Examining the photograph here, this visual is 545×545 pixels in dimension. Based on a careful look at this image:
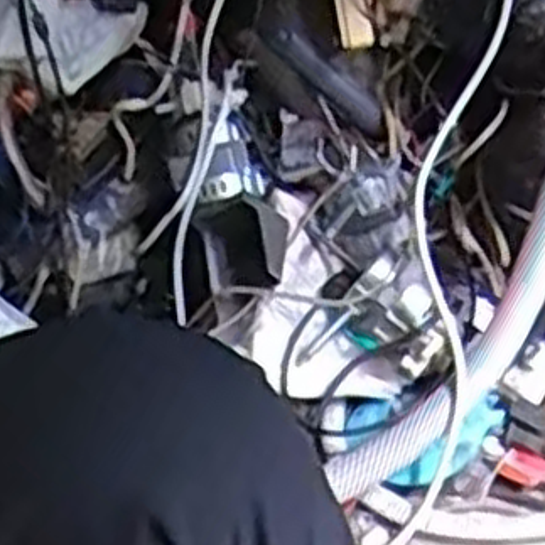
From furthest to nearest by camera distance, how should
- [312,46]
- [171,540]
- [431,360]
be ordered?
1. [312,46]
2. [431,360]
3. [171,540]

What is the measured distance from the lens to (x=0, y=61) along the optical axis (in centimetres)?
100.2

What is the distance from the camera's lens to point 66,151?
1.067 metres

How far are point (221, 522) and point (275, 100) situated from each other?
0.825 m

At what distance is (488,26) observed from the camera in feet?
3.332

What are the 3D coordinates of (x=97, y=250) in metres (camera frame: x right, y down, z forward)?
(-0.161, -0.021, 1.088)

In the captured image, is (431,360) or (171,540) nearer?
(171,540)

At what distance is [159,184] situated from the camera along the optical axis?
109.1cm

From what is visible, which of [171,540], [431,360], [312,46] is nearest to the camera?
[171,540]

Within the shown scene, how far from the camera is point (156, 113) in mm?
1098

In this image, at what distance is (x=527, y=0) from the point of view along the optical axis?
101.8cm

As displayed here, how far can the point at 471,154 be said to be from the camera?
108.9 cm

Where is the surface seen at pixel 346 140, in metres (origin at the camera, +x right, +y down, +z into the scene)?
(0.069, -0.123, 1.086)

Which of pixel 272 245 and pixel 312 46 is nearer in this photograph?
pixel 272 245

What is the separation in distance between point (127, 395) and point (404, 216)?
0.712 metres

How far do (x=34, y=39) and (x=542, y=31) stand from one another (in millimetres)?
445

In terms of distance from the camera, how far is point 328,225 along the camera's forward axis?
107.7 centimetres

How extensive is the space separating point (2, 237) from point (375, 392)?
1.159 ft

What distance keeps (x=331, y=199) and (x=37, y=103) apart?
0.277 meters

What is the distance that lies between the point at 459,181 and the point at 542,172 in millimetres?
93

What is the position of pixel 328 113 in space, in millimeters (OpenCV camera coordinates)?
(53, -151, 1106)

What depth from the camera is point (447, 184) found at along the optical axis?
3.654ft

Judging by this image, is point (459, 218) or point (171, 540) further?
point (459, 218)
